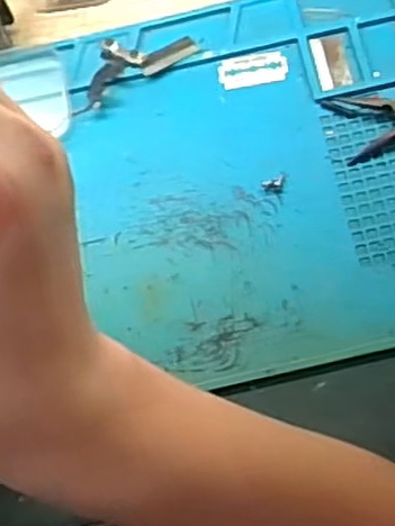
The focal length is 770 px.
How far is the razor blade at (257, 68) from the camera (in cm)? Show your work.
Edges: (217, 76), (287, 63)
Real size ≈ 4.5 cm
Size in pixels = √((287 − 217)² + (76 − 63)²) = 71 px
Depth = focal length × real size ÷ size in pixels = 770 × 4.5 ÷ 71 = 48.8 cm
